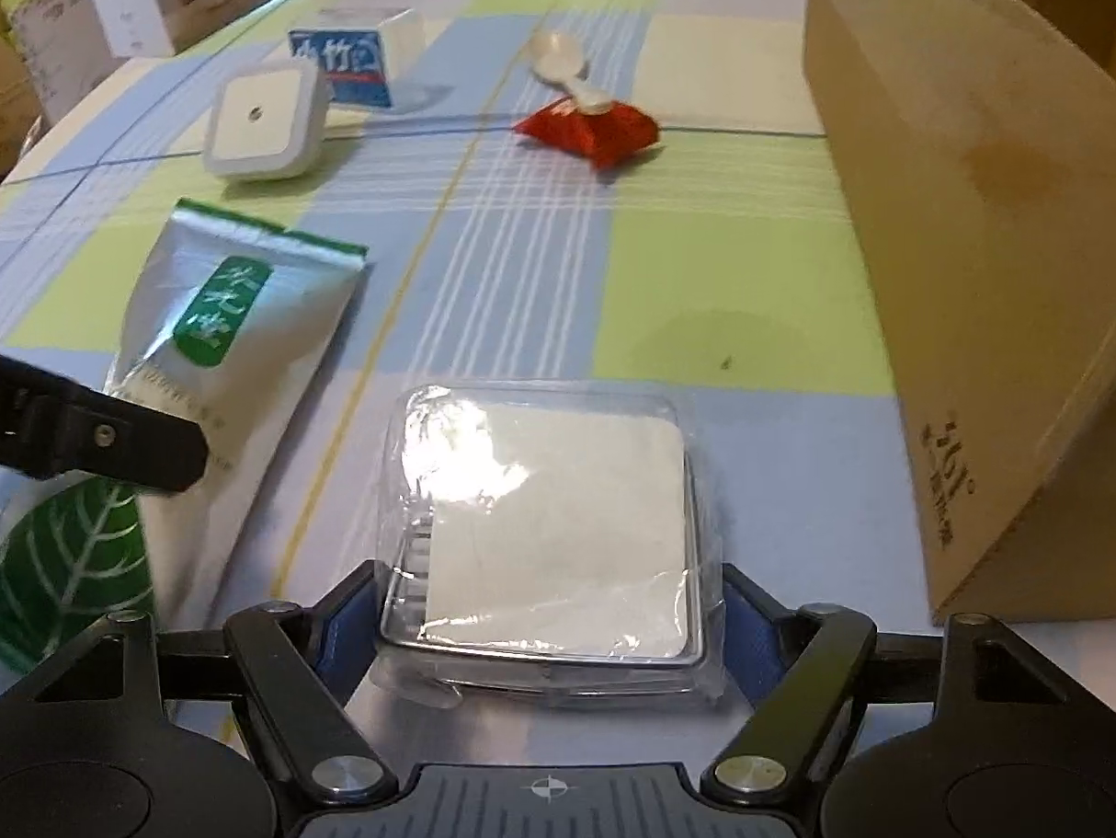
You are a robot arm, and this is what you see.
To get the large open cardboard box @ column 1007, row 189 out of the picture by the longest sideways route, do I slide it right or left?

Left

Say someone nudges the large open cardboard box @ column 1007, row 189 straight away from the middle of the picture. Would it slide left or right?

Right

